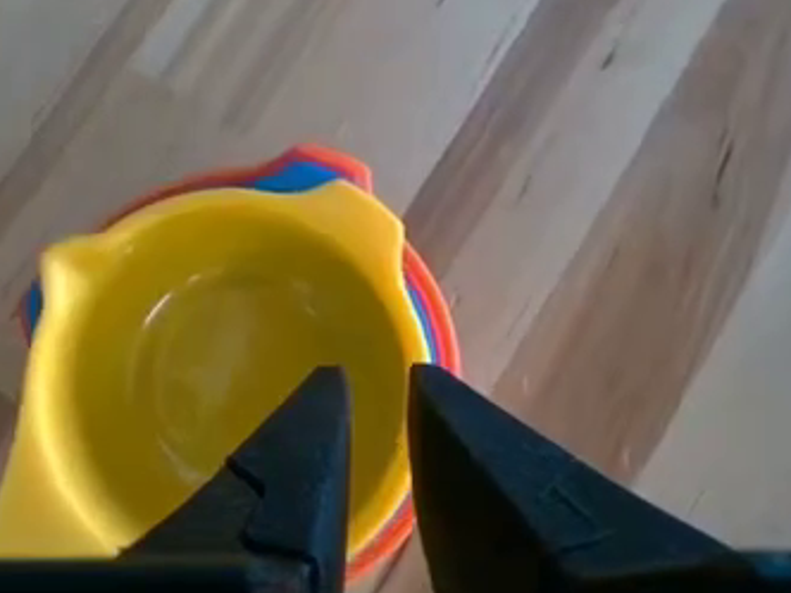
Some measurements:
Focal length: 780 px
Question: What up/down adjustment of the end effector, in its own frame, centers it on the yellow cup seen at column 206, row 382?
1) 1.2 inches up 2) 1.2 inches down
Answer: 2)

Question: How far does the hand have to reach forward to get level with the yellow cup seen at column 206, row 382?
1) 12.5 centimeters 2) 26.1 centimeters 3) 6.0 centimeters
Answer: 3)

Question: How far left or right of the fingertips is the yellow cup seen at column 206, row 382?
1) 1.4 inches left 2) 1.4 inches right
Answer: 1)

